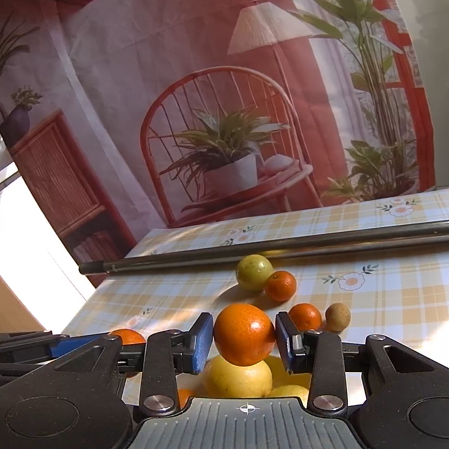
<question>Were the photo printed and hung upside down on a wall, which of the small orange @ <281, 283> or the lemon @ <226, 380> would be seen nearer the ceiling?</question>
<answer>the lemon</answer>
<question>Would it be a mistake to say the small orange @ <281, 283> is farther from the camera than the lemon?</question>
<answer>no</answer>
